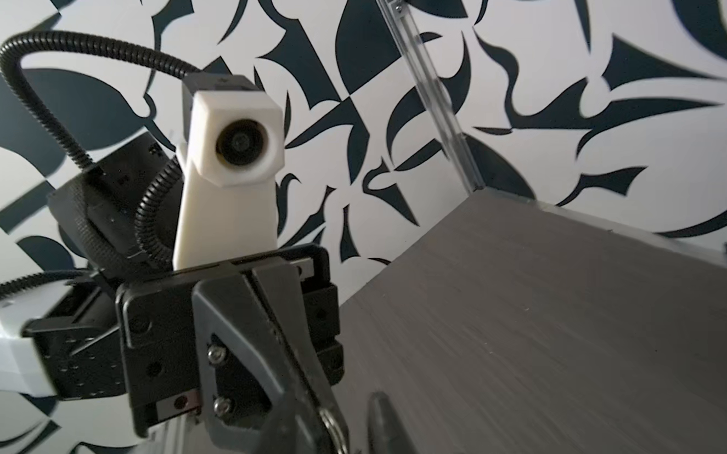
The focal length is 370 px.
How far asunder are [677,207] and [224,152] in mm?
547

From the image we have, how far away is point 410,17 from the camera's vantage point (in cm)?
66.9

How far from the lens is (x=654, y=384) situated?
14.93 inches

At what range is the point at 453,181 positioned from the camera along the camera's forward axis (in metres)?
0.831

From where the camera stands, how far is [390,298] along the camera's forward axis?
66.2 centimetres

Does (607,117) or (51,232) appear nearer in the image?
(607,117)

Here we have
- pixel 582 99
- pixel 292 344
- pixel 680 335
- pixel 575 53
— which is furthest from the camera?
pixel 582 99

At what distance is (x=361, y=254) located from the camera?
79.2cm

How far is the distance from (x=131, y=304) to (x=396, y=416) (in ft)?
0.367

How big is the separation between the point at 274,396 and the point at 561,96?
0.538m

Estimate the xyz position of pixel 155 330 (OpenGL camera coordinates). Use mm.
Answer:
(-85, -39, -145)

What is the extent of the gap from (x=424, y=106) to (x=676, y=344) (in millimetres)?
528

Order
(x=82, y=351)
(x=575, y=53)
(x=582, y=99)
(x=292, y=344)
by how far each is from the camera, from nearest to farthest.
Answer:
1. (x=292, y=344)
2. (x=82, y=351)
3. (x=575, y=53)
4. (x=582, y=99)

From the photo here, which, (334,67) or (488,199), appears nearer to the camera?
(334,67)

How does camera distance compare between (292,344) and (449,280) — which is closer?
(292,344)

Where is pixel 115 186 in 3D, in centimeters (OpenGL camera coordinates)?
(-13.8, 2.1, -19.2)

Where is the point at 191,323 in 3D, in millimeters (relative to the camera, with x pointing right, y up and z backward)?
(-73, -38, -152)

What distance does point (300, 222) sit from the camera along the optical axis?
0.721 m

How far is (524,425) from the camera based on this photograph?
0.406 metres

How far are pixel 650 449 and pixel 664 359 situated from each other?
8.6cm

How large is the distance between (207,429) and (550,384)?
38.3cm

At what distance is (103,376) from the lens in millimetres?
231

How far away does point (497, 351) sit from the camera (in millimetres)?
482
